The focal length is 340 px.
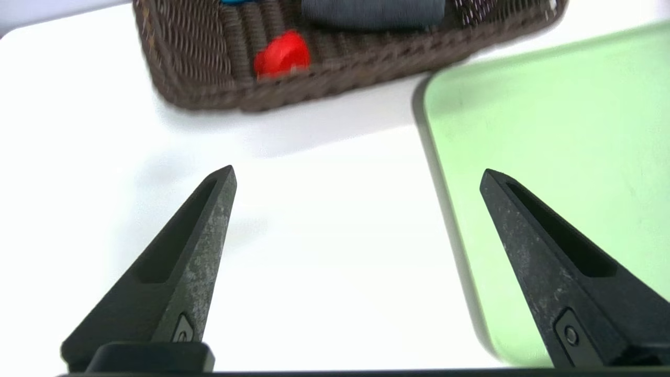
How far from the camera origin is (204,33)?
1.023 feet

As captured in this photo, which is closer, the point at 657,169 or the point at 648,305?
the point at 648,305

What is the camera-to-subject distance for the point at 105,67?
0.364 meters

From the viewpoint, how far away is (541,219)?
9.3 cm

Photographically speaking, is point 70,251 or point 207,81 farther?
point 70,251

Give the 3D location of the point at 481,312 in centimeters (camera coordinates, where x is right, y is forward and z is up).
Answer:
(12.3, 27.9, -10.1)

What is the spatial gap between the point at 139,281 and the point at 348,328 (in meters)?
0.241

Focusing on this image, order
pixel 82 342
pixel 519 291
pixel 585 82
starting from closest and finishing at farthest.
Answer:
1. pixel 82 342
2. pixel 519 291
3. pixel 585 82

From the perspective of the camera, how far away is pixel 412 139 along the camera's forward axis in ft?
1.047

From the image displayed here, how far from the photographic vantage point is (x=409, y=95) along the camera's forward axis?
12.96 inches

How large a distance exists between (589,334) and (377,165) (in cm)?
25.2

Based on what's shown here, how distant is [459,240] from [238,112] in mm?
244

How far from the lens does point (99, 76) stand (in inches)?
14.24

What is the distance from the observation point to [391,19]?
0.296 metres

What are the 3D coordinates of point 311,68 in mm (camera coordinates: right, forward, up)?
(-16, 234, 85)

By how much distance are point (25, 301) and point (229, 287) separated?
0.643 ft

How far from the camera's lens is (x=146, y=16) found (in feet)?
0.790

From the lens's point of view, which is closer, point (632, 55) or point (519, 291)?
point (519, 291)

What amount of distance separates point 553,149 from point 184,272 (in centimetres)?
33.1

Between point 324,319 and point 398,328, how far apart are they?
63 mm

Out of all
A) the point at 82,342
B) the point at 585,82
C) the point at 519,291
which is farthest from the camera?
the point at 585,82

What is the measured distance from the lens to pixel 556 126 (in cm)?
30.9

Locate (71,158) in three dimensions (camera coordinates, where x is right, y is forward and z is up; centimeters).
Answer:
(-27.0, 34.3, 3.3)
